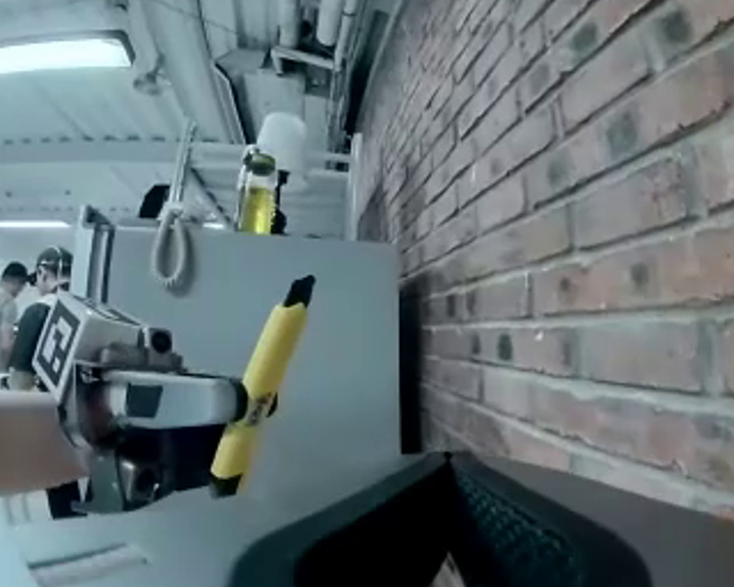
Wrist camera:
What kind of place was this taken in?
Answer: It is an indoor workspace with exposed pipes and bright ceiling lights.
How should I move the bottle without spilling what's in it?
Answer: Grip it firmly around the body and keep it upright while moving it slowly.
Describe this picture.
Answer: A gripper-like device holds a yellow marker-like object with black ends in front of a pale panel, with a brick wall on the right and people in the background on the left.
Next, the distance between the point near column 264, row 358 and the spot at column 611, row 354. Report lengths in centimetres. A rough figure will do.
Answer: 26 cm
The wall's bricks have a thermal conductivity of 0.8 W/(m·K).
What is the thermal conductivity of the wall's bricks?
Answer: 0.8 W/(m·K)
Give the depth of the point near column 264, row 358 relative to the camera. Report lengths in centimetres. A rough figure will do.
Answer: 22 cm
